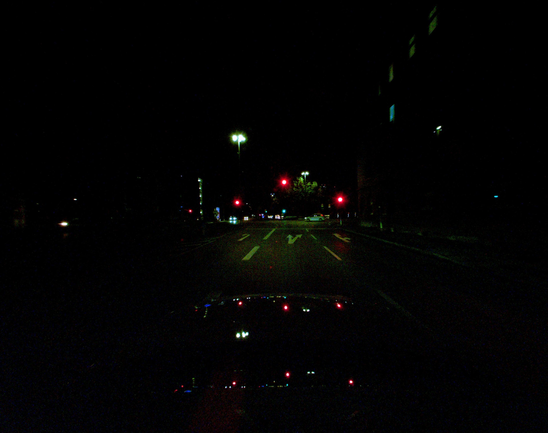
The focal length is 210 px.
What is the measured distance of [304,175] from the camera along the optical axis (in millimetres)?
55227

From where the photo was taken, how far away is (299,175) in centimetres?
5805

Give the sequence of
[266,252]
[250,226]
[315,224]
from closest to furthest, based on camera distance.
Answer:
[266,252] → [250,226] → [315,224]

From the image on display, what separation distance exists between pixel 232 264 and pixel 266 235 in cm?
921

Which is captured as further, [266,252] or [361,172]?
[361,172]

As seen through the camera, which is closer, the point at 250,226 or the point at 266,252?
the point at 266,252

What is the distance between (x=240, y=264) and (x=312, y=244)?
4.98m

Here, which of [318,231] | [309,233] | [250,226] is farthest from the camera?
[250,226]

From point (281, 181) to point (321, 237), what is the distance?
52.8ft

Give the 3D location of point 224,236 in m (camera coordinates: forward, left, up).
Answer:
(14.64, 3.83, -1.47)

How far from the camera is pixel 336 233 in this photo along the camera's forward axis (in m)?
16.6

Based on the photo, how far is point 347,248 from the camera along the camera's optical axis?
371 inches

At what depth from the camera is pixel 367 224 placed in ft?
64.8

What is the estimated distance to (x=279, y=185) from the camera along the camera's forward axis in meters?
28.5

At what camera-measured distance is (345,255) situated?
25.0ft

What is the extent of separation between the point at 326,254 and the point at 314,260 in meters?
1.08

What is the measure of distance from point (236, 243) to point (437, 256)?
889 centimetres

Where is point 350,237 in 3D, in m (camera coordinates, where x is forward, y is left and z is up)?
(13.28, -4.70, -1.43)

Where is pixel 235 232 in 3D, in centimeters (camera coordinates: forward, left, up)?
(1801, 372, -152)

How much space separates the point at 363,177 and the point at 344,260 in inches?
616

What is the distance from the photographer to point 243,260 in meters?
7.04

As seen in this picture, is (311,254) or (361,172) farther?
(361,172)

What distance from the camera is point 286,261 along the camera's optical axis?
681 cm
